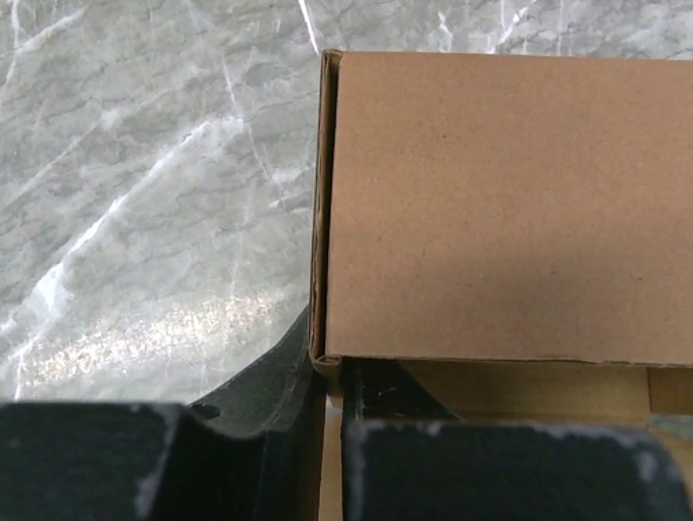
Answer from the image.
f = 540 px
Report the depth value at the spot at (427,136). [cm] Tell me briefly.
The spot at (427,136) sits about 9.7 cm away.
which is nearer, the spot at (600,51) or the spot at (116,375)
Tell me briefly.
The closer one is the spot at (116,375).
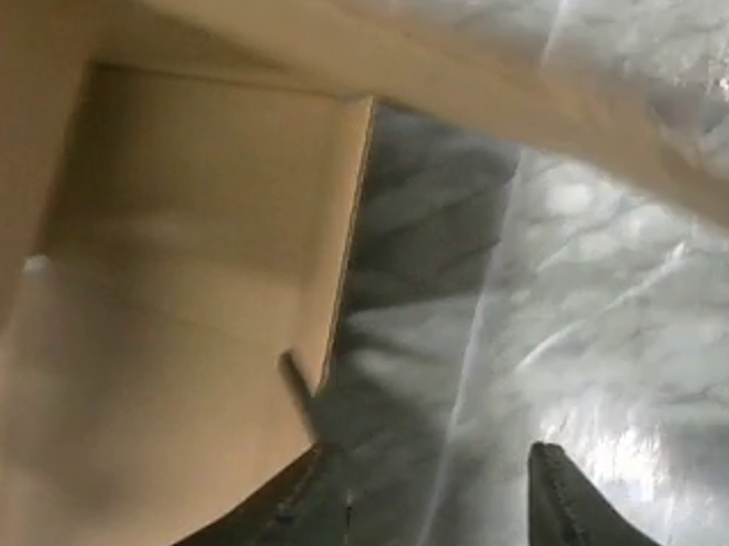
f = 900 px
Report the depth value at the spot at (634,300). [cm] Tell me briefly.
The spot at (634,300) sits about 17.9 cm away.
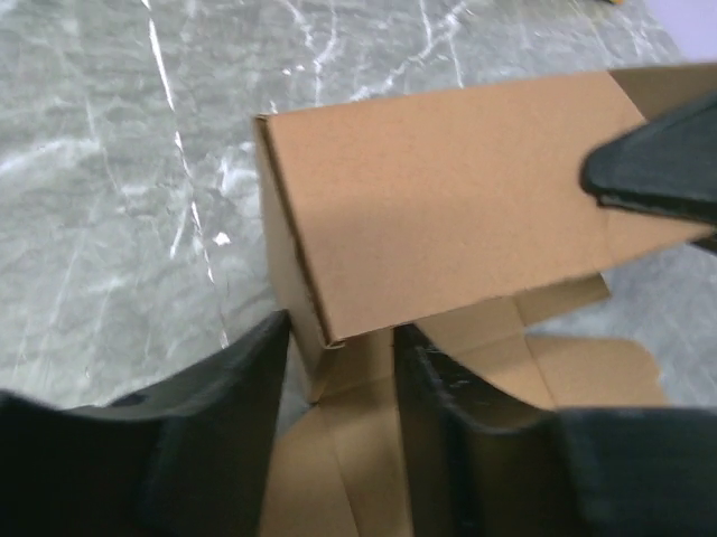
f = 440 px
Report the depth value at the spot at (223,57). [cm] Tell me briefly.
The spot at (223,57) sits about 24.3 cm away.
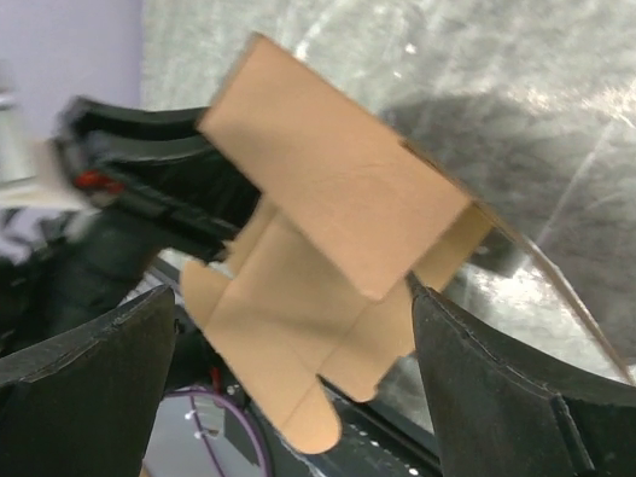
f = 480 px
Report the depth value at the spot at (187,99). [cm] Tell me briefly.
The spot at (187,99) sits about 58.3 cm away.
